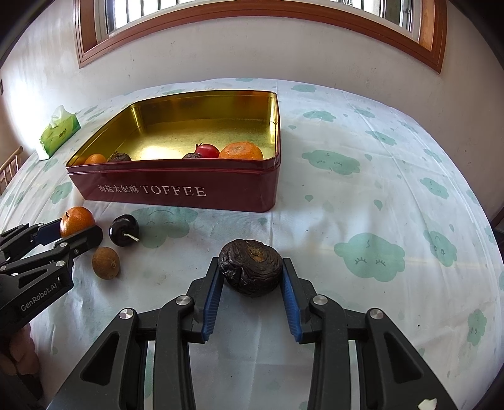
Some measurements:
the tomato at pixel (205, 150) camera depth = 17.6 cm
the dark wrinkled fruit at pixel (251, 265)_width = 3.7 cm
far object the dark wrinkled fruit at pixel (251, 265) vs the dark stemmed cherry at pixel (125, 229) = the dark stemmed cherry
